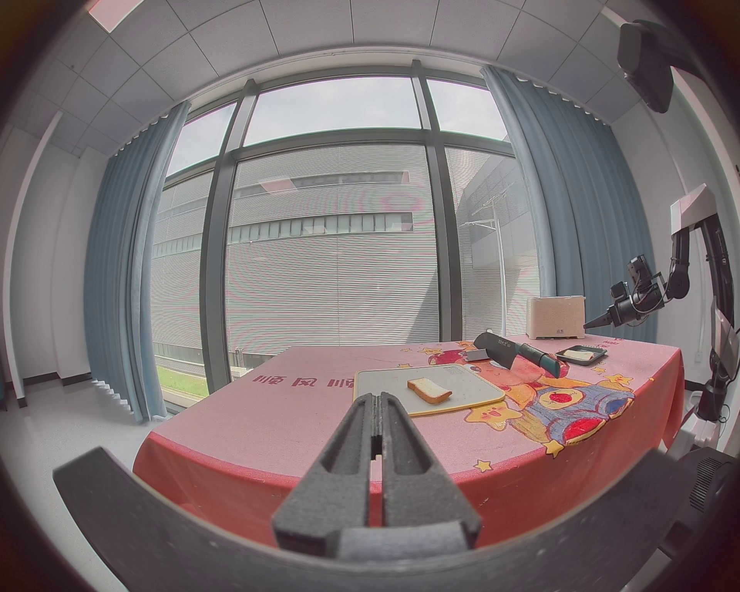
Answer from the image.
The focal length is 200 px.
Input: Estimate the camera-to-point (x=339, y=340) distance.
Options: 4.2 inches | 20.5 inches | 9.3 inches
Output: 9.3 inches
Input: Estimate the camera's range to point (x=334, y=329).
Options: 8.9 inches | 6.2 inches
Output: 8.9 inches
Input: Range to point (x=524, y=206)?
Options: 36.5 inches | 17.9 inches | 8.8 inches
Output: 8.8 inches
